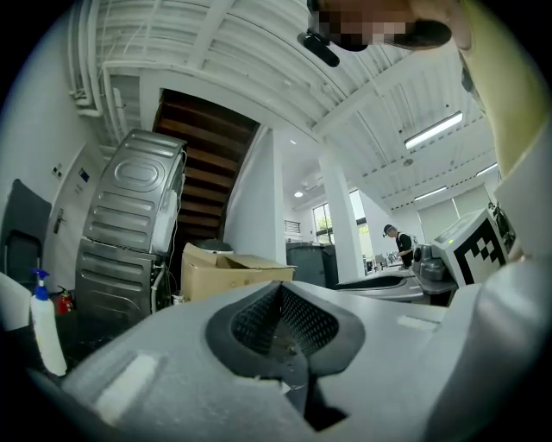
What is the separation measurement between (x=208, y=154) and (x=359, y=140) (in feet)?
7.59

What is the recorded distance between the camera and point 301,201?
22.295 feet

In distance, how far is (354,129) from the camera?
1.56m

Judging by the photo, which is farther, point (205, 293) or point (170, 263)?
point (170, 263)

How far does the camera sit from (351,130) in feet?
5.23

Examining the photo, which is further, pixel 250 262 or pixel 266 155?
pixel 266 155

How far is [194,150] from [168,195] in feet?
3.45

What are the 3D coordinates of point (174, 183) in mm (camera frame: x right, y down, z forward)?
(-765, -265, 800)

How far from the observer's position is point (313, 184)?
5.97 meters

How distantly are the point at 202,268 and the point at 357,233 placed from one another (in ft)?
4.99

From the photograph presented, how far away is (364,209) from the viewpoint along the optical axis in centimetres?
562.1

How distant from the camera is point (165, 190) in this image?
0.66 meters

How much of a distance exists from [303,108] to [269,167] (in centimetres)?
95.3

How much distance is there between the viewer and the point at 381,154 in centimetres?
192.8

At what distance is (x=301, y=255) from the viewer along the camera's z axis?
1214 millimetres

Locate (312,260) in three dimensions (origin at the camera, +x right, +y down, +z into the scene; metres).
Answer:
(0.358, 0.425, 1.282)

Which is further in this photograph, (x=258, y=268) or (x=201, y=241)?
(x=201, y=241)
